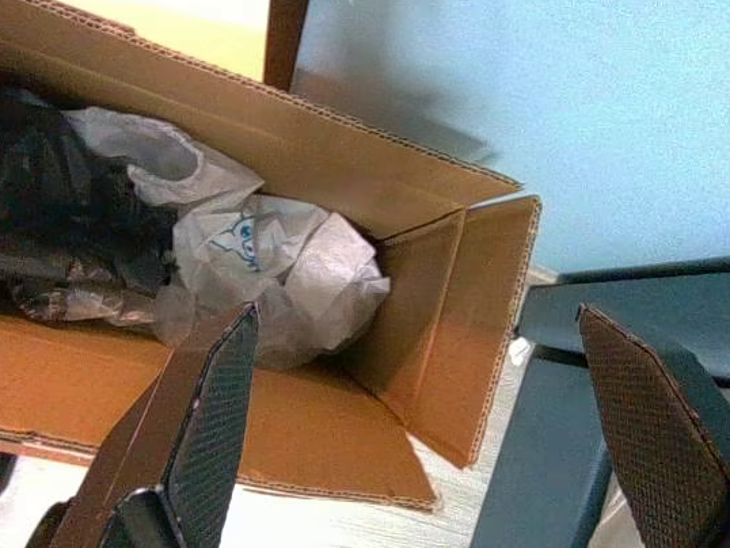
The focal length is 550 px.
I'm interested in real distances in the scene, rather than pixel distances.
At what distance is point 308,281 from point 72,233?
21.9 cm

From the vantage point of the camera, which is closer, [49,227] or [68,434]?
[68,434]

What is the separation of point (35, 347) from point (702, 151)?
18.05 inches

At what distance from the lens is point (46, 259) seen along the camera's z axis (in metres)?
0.422

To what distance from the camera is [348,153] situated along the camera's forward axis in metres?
0.382

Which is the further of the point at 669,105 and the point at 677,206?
the point at 677,206

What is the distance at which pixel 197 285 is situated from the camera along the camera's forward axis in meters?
0.511

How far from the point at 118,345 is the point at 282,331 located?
0.501 ft

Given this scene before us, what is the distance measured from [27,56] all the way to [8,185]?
3.65 inches

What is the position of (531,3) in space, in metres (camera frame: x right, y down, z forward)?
(0.080, -0.130, 0.256)

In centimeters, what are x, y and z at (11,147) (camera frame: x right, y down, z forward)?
(-26.2, -9.4, 40.6)

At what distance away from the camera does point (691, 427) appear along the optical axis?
0.075 metres

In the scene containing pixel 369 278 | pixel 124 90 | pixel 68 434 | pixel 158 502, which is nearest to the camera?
pixel 158 502

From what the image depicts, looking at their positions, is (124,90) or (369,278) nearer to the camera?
(124,90)

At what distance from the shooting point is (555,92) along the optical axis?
0.319 metres

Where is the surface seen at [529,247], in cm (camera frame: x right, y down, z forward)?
(10.1, -1.6, 33.4)

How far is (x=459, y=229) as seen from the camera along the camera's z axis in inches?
16.60

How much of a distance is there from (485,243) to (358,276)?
0.216 m

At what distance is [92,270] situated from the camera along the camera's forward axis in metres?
0.448

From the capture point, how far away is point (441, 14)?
0.929 ft

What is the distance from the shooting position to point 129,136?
0.441 m

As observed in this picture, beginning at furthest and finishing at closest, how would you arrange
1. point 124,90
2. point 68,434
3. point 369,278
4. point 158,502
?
point 369,278 → point 124,90 → point 68,434 → point 158,502

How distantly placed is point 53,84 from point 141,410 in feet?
1.419
